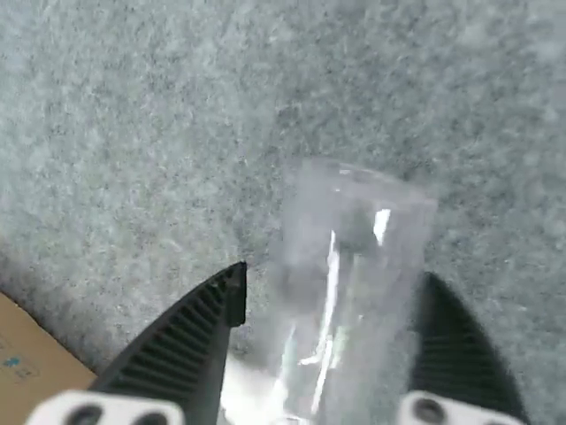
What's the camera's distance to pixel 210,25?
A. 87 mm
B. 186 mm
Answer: B.
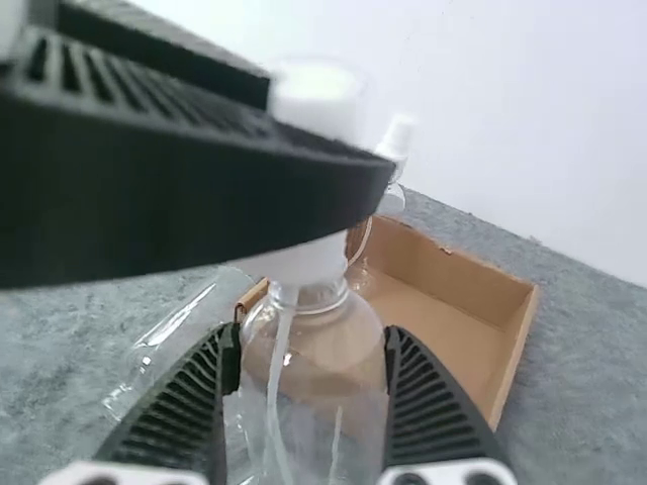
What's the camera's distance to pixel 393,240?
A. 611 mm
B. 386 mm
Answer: B.
